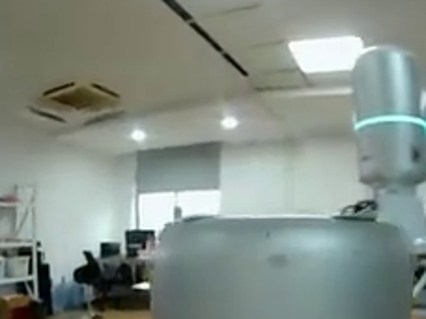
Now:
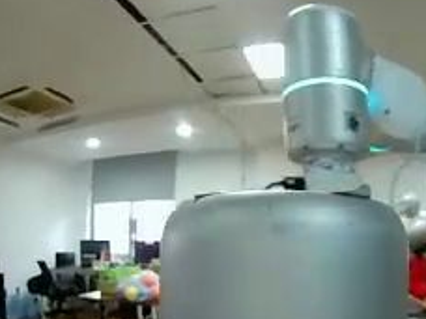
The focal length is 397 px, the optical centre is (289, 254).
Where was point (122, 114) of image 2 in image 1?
[167, 108]
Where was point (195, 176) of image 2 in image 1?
[239, 167]
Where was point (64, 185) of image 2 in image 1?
[109, 177]
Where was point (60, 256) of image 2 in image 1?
[105, 246]
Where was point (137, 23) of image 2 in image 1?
[183, 21]
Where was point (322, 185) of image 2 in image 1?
[386, 208]
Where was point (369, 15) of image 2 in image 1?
[410, 12]
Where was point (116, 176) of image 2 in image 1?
[161, 167]
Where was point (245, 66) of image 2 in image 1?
[290, 60]
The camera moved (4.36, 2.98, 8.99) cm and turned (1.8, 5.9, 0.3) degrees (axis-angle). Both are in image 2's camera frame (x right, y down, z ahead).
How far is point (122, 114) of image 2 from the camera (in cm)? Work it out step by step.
Match in image 1: (167, 108)
Lens distortion: too large to triangulate
Depth by eye ~ 401.5 cm
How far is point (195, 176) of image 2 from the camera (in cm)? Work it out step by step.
Match in image 1: (239, 167)
Lens distortion: small
Corrected for the turn = (239, 167) rotated by (-1.8, -5.9, -0.3) degrees = (197, 179)
Parallax in y = 179 - 176 = 3 px, too small to triangulate
Depth by eye ~ 520.1 cm
